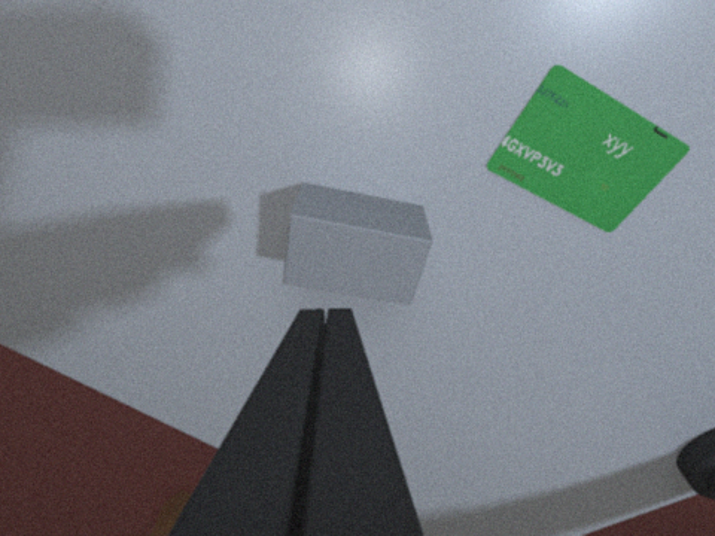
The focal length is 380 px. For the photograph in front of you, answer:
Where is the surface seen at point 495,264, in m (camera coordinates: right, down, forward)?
(0.083, -0.003, 0.229)

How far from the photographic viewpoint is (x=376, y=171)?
0.661 feet

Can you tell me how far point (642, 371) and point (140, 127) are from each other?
0.355 m

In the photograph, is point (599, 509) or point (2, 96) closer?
point (2, 96)

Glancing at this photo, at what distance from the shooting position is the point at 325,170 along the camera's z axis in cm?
20.2

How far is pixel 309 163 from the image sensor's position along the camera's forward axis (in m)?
0.200

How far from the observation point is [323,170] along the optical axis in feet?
0.663

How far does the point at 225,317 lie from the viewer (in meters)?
0.259

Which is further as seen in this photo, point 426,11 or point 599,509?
point 599,509

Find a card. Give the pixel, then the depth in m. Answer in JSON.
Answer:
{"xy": [586, 151], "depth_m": 0.191}

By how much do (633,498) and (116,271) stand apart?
486 mm

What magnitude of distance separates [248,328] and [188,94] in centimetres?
14.7

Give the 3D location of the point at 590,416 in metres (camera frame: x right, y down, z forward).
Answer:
(0.185, 0.117, 0.302)

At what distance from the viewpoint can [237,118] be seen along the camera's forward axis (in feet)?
0.621

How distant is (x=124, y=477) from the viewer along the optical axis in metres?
2.159

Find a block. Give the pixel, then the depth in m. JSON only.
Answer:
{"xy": [356, 244], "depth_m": 0.178}

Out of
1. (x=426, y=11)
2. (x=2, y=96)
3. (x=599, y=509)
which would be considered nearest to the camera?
(x=426, y=11)

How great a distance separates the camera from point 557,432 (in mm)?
315

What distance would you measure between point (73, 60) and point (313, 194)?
0.405ft
